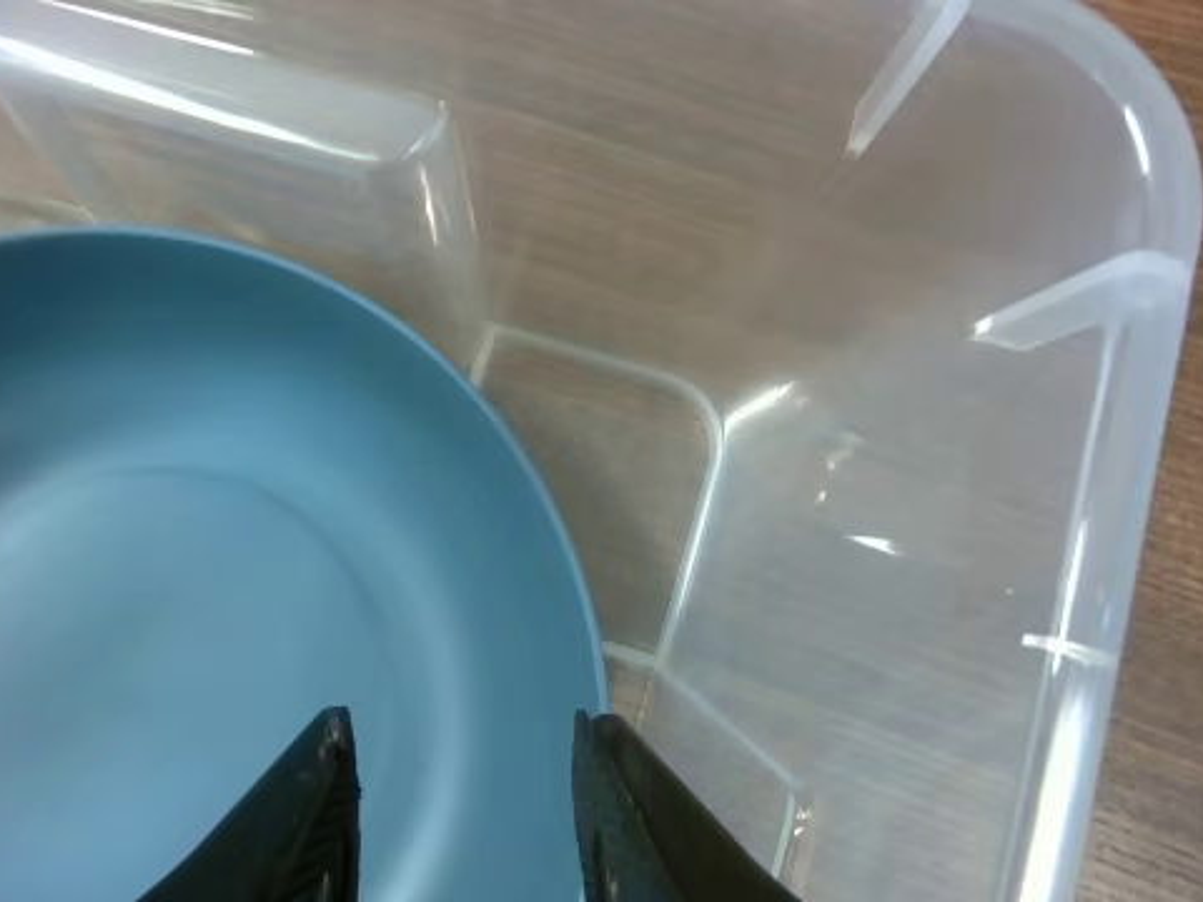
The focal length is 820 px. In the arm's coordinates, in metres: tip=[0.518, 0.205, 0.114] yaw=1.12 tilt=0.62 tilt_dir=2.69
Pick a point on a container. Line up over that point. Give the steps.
Container: at (780, 234)
Where the gripper would land: (486, 679)
Offset right in the image ≈ 0.085 m
Offset up in the image ≈ 0.123 m
Image right, in the arm's axes = (cos(yaw), sin(yaw)) = (cos(1.12), sin(1.12)) = (0.436, 0.900)
Image up, in the arm's axes = (-sin(yaw), cos(yaw)) = (-0.900, 0.436)
Move = offset right × image right + offset up × image up = 0.085 × (0.436, 0.900) + 0.123 × (-0.900, 0.436) = (-0.074, 0.130) m
New position = tip + move = (0.518, 0.205) + (-0.074, 0.130) = (0.444, 0.335) m
Distance to move = √((-0.074)² + 0.130²) = 0.150 m
Lined up before the move (within 0.02 m)? 0.150 ≥ 0.02, so no
